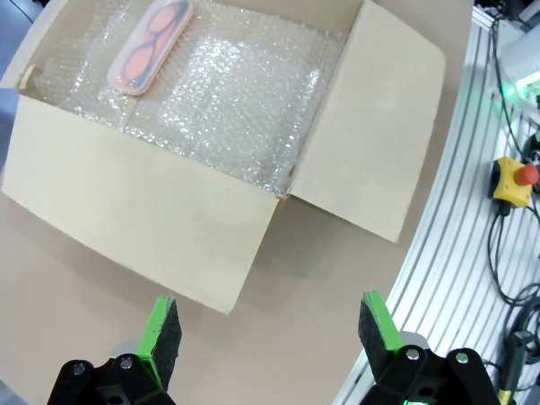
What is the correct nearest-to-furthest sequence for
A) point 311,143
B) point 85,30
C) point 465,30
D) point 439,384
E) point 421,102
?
point 439,384 → point 311,143 → point 421,102 → point 85,30 → point 465,30

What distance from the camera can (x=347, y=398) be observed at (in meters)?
0.493

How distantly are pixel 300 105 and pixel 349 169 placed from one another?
136mm

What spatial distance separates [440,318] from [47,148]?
2.153 feet

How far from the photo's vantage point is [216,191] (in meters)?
0.293

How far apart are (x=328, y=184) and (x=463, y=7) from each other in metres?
0.458

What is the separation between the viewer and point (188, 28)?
0.405 metres

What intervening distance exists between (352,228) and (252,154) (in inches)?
5.91

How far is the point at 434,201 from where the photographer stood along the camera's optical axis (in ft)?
1.749

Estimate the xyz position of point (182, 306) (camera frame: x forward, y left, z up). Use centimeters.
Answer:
(37.4, 10.7, -12.7)

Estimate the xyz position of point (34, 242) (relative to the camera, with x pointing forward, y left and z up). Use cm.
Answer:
(38.0, 33.9, -5.4)

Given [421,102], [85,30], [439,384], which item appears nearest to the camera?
[439,384]

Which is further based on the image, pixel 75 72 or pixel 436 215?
pixel 436 215

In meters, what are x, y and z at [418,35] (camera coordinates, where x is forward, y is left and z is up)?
(0.319, -0.173, 0.196)

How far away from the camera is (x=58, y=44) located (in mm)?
330

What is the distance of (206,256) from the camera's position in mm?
302

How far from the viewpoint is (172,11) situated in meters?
0.382

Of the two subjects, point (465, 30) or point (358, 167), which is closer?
point (358, 167)

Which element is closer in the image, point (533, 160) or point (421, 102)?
point (421, 102)

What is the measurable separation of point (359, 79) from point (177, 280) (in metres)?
0.268

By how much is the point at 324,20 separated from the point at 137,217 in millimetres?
333

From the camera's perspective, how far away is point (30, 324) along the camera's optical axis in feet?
1.202

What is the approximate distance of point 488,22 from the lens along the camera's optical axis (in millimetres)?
585
